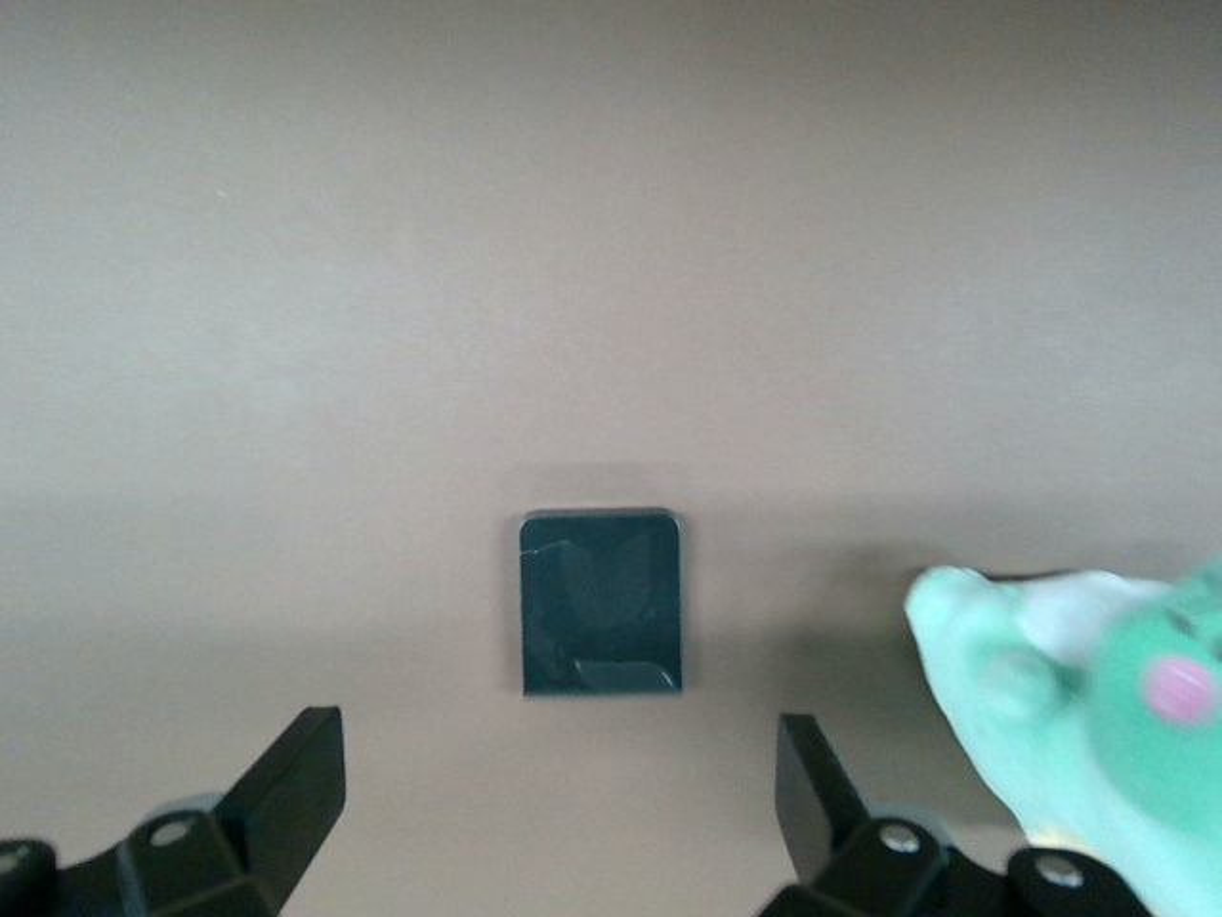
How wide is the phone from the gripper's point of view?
~0.075 metres
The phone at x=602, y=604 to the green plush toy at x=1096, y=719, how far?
~0.194 metres
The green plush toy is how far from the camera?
~0.226 metres
